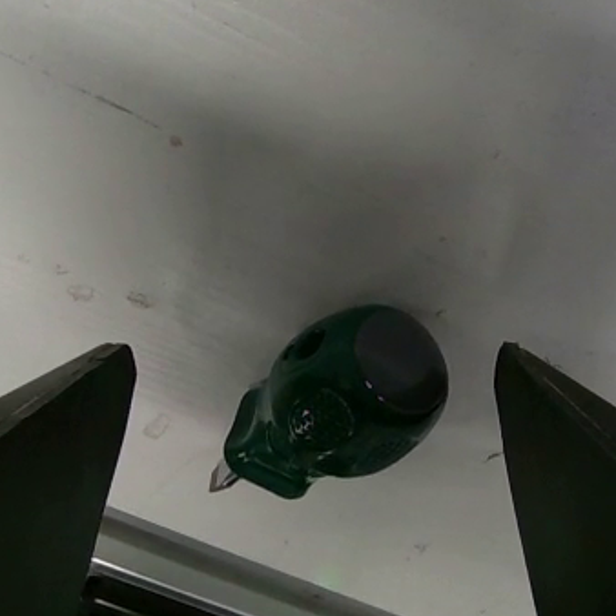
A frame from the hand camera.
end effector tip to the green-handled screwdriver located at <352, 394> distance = 0.6 in
